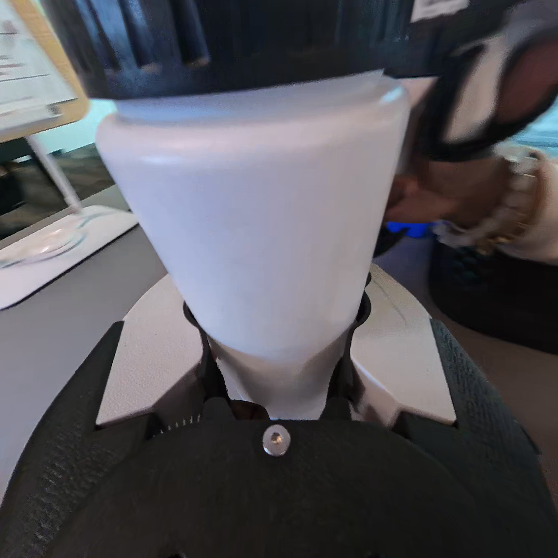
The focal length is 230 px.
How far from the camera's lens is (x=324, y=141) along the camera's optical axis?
0.038m

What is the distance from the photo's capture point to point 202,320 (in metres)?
0.078

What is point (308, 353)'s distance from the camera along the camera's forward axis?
3.16 inches

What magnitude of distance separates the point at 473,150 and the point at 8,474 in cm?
33.3

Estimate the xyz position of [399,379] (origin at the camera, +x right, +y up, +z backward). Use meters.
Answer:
(0.034, -0.028, -0.065)

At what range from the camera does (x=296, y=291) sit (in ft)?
0.194

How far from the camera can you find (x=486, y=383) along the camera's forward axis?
6.4 centimetres

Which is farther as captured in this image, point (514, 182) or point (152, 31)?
point (514, 182)

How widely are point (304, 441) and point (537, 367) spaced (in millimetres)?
233

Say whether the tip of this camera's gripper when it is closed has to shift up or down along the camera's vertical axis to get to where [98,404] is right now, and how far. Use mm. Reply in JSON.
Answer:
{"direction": "down", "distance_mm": 42}

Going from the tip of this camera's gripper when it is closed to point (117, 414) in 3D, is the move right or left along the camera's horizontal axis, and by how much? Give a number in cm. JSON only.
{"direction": "left", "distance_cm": 3.9}

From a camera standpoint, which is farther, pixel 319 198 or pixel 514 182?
pixel 514 182

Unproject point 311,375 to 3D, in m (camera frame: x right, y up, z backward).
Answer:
(0.013, -0.038, -0.091)

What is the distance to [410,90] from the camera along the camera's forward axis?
0.116 meters

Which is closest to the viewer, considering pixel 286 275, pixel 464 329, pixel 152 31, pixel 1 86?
pixel 152 31

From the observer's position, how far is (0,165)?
1371mm

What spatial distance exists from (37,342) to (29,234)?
28.6 cm

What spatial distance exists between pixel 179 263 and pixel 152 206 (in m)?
0.016

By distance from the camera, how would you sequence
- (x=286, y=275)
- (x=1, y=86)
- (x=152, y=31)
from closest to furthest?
(x=152, y=31)
(x=286, y=275)
(x=1, y=86)

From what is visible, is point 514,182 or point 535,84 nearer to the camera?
point 535,84

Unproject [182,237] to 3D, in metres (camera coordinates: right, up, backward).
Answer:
(-0.021, 0.009, -0.051)

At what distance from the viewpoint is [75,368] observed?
0.712 feet

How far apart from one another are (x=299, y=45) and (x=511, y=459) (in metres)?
0.086

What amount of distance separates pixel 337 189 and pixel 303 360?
0.194ft

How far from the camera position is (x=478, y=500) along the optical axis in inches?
1.74

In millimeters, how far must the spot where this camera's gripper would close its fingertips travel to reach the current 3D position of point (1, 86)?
400

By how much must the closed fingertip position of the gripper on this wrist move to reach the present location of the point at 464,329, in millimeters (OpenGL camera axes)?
(163, -54, -62)
